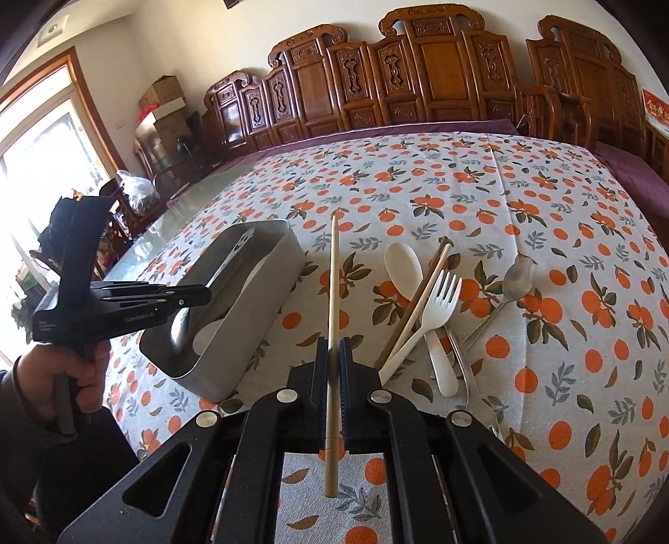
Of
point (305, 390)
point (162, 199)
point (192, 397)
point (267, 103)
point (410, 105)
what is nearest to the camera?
point (305, 390)

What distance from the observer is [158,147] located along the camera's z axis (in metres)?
1.47

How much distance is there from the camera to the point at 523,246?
223mm

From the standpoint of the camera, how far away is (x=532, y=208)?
25.7 centimetres

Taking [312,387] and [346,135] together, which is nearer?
[312,387]

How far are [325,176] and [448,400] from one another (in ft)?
1.51

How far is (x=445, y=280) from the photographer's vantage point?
194 millimetres

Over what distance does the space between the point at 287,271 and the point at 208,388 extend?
0.14m

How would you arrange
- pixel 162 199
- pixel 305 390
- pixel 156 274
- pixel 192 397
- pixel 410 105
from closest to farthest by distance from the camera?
pixel 305 390
pixel 192 397
pixel 156 274
pixel 410 105
pixel 162 199

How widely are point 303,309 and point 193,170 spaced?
6.222 feet

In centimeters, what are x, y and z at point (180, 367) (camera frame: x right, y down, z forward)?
(-17.9, 10.0, 25.3)

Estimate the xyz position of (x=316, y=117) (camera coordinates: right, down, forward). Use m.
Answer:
(-0.096, -0.936, 1.251)

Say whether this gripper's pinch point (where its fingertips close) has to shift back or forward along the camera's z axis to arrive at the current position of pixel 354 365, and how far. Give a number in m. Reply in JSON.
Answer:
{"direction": "back", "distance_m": 0.030}

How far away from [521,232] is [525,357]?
16.0 cm

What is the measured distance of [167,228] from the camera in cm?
66.3

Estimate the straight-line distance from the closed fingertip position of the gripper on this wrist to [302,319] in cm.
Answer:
12.7

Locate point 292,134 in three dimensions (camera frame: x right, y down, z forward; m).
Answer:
(-0.246, -0.905, 1.376)

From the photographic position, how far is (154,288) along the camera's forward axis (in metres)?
0.21

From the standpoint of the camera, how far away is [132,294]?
191mm

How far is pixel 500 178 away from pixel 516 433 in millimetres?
361

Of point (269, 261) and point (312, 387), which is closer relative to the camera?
point (312, 387)

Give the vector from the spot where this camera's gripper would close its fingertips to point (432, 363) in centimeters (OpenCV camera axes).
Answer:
(7.5, 2.5, 5.1)

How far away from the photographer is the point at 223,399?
0.681 feet

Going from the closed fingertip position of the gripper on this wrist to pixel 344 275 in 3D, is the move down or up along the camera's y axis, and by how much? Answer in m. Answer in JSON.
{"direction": "up", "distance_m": 0.044}

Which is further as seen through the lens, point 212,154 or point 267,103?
point 212,154

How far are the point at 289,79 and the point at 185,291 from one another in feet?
5.02

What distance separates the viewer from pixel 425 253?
0.26m
